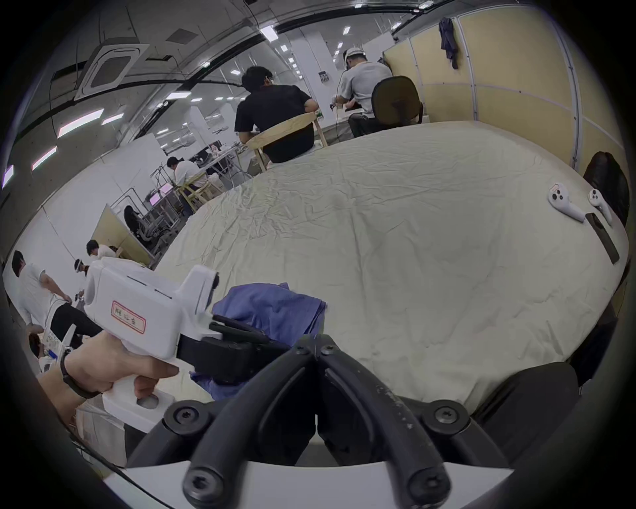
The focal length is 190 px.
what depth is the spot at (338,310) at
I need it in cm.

27.0 centimeters

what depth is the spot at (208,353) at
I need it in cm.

12.6 centimeters

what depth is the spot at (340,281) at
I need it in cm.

30.7 centimeters

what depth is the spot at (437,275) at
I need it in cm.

24.2 centimeters

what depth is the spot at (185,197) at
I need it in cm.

272.3 centimeters

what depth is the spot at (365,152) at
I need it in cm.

68.2 centimeters

